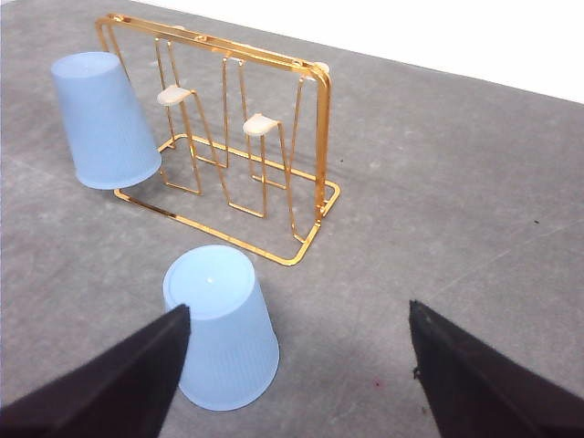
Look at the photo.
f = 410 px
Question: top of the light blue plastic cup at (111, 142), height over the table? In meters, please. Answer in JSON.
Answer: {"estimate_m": 0.152}

